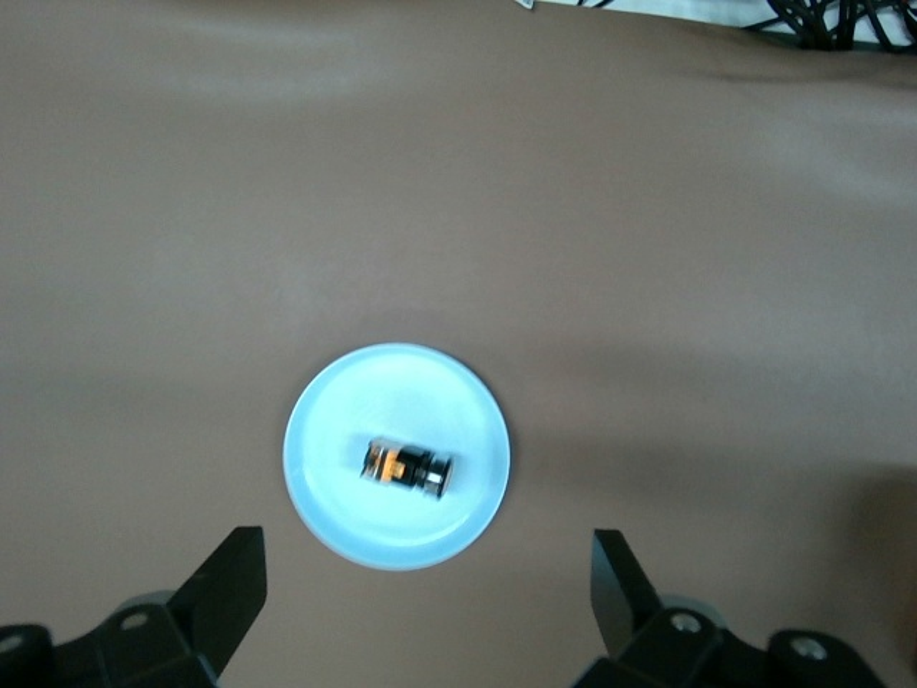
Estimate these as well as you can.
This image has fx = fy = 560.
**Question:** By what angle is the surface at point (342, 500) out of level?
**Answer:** 4°

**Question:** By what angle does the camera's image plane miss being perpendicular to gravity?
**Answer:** 4°

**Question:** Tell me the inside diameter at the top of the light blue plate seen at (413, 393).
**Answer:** 18 cm

